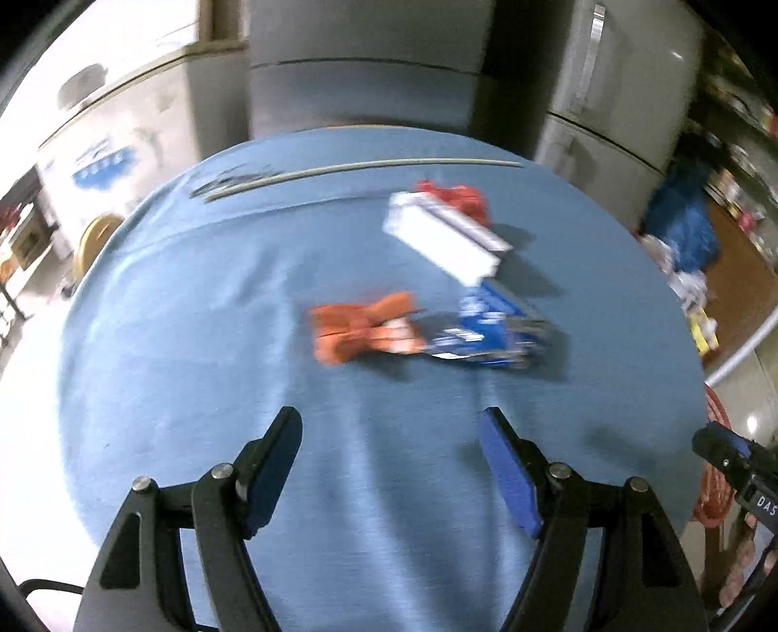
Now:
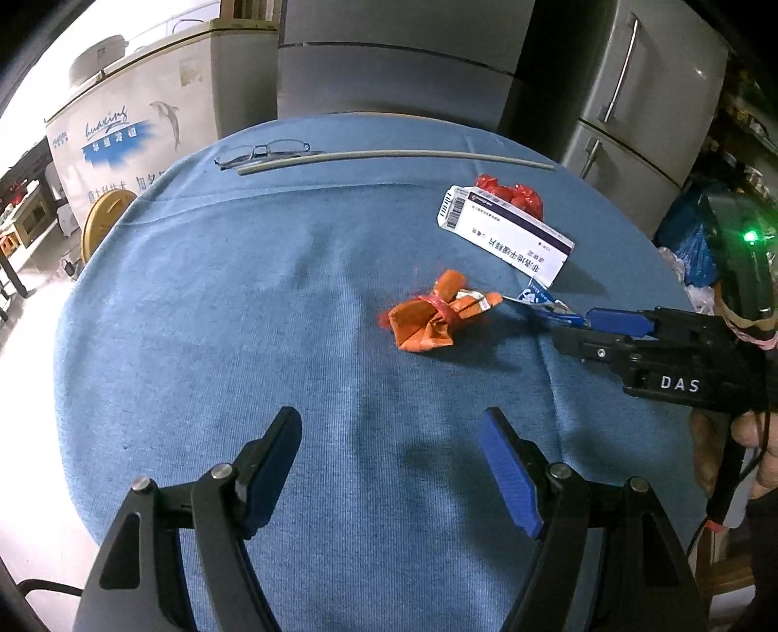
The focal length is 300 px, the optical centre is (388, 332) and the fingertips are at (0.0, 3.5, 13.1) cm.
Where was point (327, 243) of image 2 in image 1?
[272, 261]
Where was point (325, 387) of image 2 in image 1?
[257, 391]
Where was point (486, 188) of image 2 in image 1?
[424, 194]
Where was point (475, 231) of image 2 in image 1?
[413, 237]
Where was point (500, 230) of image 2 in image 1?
[433, 234]
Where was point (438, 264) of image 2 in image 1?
[374, 272]
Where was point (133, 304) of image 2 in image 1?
[114, 325]
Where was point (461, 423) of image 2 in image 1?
[384, 423]
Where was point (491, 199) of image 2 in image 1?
[424, 204]
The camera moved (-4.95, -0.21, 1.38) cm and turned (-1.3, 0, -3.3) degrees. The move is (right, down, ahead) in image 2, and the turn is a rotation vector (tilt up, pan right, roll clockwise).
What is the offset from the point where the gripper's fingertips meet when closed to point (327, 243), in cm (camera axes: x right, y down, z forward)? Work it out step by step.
Match in image 1: (272, 261)
Lens distortion: too large to triangulate
Depth ≈ 23.6 cm
Right of the camera ≈ -5.0 cm
Down from the camera ≈ -7.4 cm
Offset = (right, down, depth) - fingertips = (-5.0, -7.4, 23.6) - (0.0, 3.5, 13.1) = (-5.0, -10.9, 10.5) cm
Between the fingers? no
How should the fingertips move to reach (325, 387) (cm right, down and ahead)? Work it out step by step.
Match in image 1: (257, 391)
Lens distortion: too large to triangulate
Depth ≈ 16.5 cm
Right of the camera = (x - centre x) · depth / focal length = (325 - 388) · 16.5 / 300 = -3.5 cm
Down from the camera = (y - centre y) · depth / focal length = (387 - 332) · 16.5 / 300 = 3.0 cm
Offset = (right, down, depth) - fingertips = (-3.5, 3.0, 16.5) - (0.0, 3.5, 13.1) = (-3.5, -0.5, 3.4) cm
Between the fingers? no
